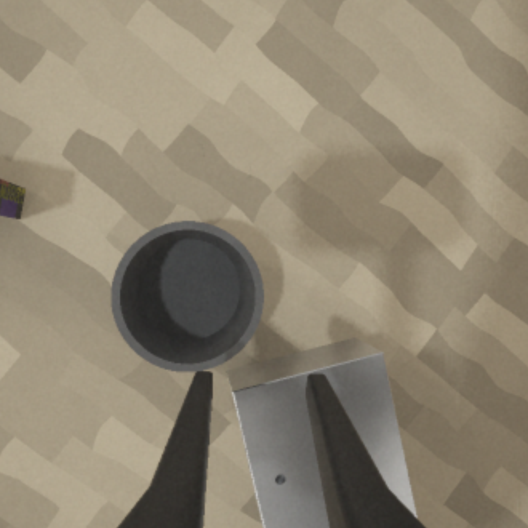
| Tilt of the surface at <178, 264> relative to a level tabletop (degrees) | 0 |
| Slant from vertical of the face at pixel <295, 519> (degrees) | 90 |
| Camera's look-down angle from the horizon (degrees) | 81 |
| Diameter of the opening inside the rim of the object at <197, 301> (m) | 0.05 |
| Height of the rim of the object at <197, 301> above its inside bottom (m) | 0.03 |
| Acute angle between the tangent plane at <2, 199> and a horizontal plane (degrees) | 90 |
